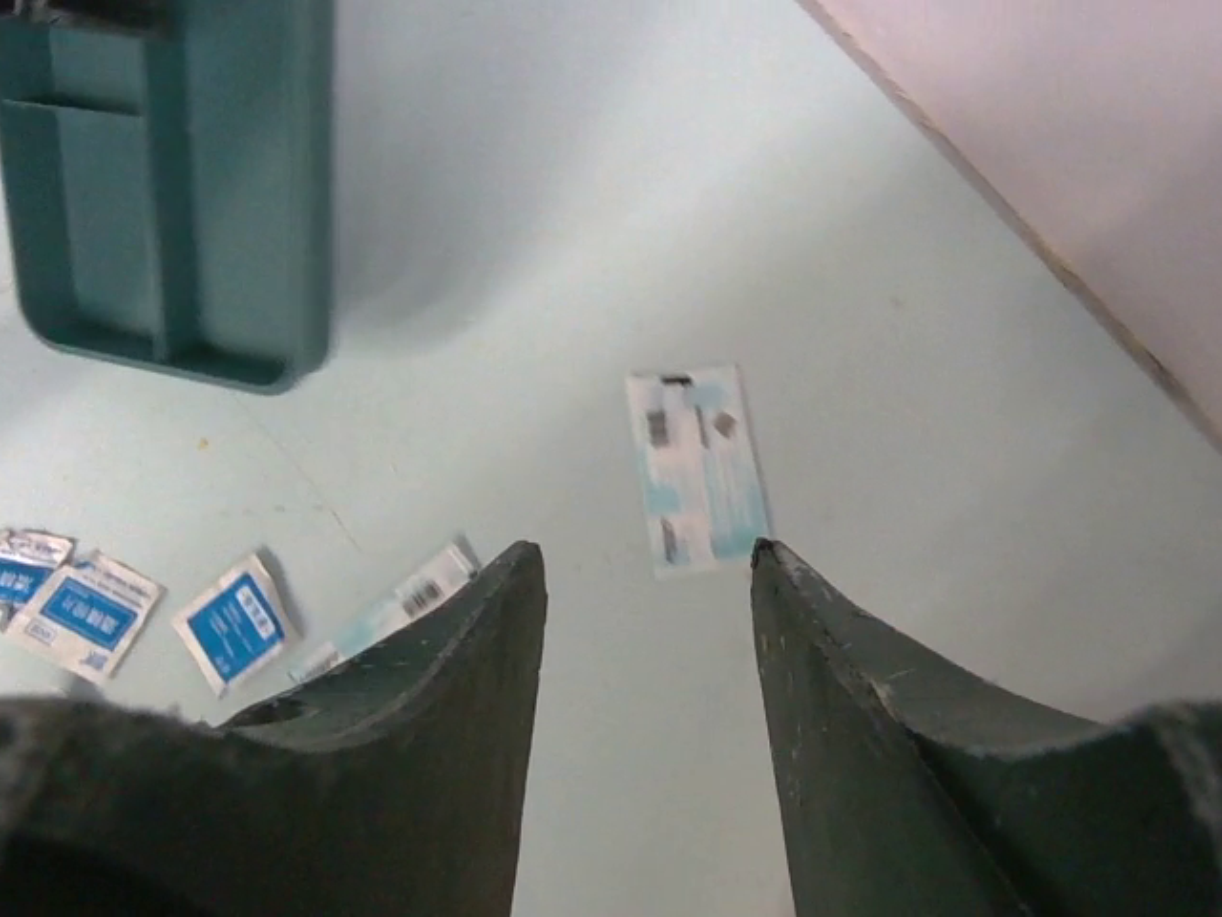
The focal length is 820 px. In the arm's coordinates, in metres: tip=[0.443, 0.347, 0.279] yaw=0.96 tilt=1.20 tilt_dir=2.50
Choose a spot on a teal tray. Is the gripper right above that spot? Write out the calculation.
Teal tray: pixel (163, 132)
Spot straight below the gripper: (610, 661)
Error right in the picture ≈ -0.196 m
Error up in the picture ≈ 0.210 m
Picture right, in the arm's axes = (cos(yaw), sin(yaw)) = (cos(0.96), sin(0.96)) = (0.574, 0.819)
Picture up, in the arm's axes = (-sin(yaw), cos(yaw)) = (-0.819, 0.574)
Move = error right · picture right + error up · picture up = -0.196 · (0.574, 0.819) + 0.210 · (-0.819, 0.574) = (-0.284, -0.040) m
New position = tip + move = (0.443, 0.347) + (-0.284, -0.040) = (0.159, 0.307) m
Length of the move = √((-0.284)² + (-0.040)²) = 0.287 m
Lined up (within 0.02 m)? 0.287 ≥ 0.02, so no
